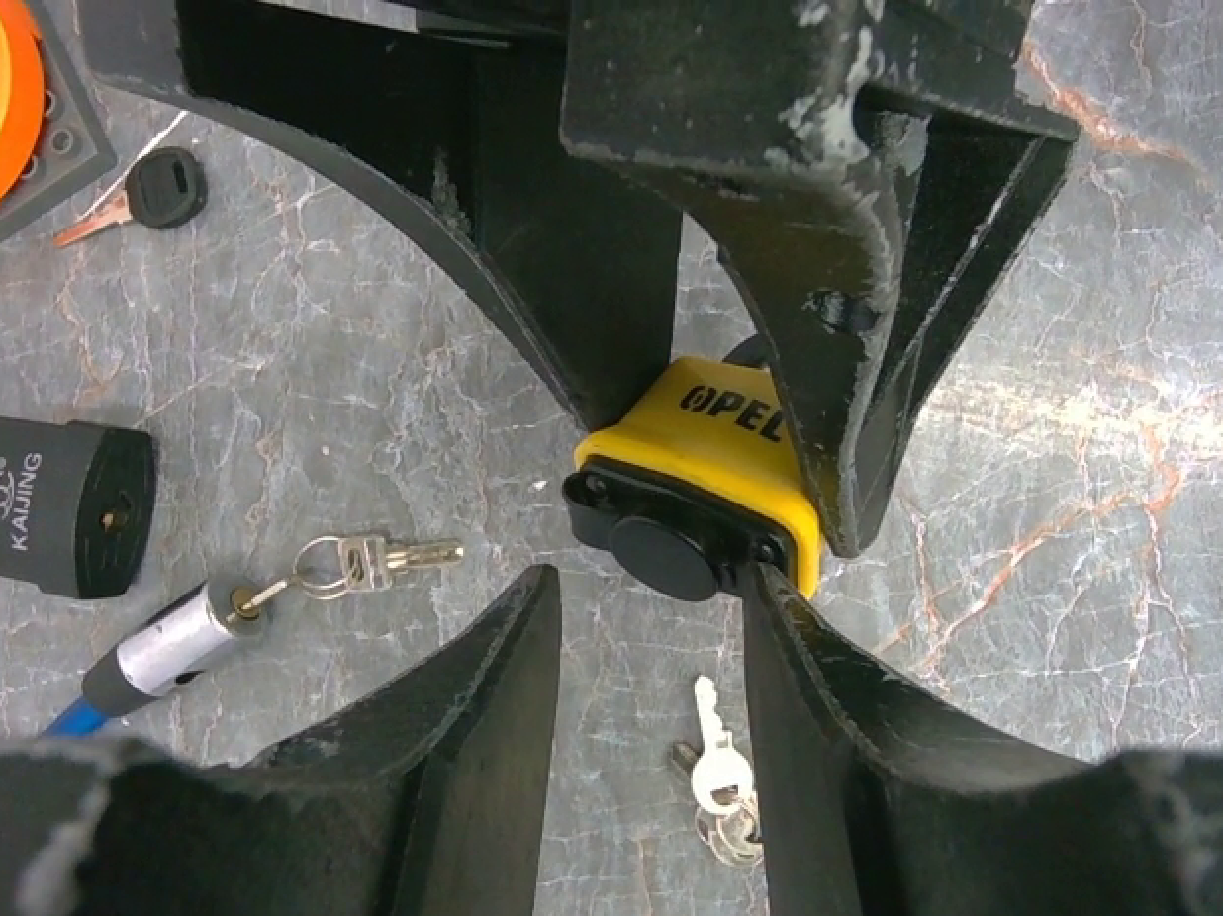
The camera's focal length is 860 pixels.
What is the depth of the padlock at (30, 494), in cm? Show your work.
Physical size ≈ 5.1 cm
Opposite edges: (16, 578), (42, 424)
Size in the image = √((42 − 16)² + (578 − 424)²) = 156 px
Depth = focal length × physical size / size in the image = 860 × 5.1 / 156 = 28.1 cm
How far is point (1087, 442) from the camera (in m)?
0.247
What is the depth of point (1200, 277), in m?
0.244
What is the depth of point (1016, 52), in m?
0.086
